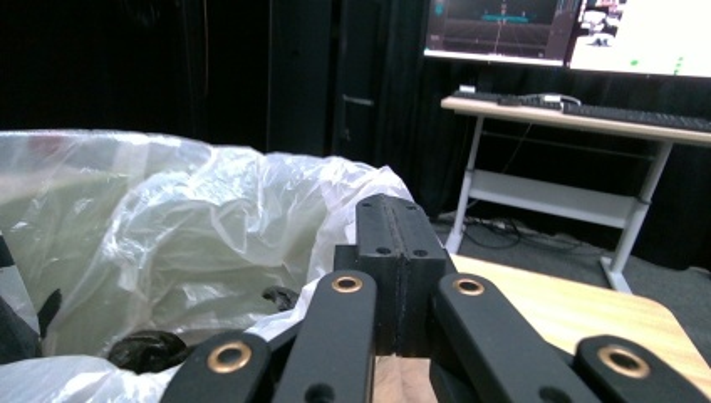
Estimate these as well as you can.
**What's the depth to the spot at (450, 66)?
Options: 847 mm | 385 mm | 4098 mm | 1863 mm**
1863 mm

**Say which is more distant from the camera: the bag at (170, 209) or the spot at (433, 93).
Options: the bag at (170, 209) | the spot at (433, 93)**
the spot at (433, 93)

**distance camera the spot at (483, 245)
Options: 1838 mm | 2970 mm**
1838 mm

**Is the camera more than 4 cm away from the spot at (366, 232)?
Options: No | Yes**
Yes

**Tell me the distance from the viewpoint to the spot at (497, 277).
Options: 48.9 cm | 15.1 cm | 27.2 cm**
48.9 cm

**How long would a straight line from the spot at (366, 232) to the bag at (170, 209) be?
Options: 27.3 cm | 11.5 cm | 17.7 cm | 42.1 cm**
17.7 cm

